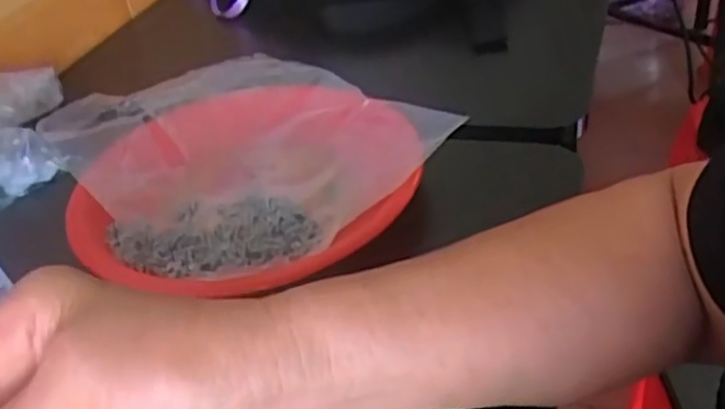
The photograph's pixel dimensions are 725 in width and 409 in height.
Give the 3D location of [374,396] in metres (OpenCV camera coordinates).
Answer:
(0.005, 0.077, 0.299)

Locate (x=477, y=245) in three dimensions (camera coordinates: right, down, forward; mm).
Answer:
(51, 18, 334)

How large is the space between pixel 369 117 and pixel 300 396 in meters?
0.288

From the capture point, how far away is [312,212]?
488 millimetres

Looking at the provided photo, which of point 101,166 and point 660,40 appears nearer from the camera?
point 101,166

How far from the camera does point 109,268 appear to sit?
44.0cm

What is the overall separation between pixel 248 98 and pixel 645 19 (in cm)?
199.1

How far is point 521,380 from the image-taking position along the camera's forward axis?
31.6 centimetres

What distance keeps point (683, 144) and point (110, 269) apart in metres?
0.850

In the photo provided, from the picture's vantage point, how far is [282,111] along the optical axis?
0.572 m

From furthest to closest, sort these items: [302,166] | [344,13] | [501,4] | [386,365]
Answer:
[501,4] > [344,13] > [302,166] > [386,365]

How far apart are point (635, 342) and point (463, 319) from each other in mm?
83

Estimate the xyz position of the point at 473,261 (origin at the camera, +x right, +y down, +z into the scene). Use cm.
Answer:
(4.8, 2.4, 31.9)

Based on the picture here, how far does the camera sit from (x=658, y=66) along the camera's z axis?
2.327m

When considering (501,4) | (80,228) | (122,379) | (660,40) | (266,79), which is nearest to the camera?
(122,379)

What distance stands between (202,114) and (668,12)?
2092 mm

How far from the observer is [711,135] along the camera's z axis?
3.214 feet

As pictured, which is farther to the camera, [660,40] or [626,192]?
[660,40]

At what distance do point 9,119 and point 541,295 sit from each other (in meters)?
0.431

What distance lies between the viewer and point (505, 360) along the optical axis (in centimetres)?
30.8

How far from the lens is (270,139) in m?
0.555

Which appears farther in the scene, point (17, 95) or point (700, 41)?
point (700, 41)

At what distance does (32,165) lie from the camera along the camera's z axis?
54.3cm
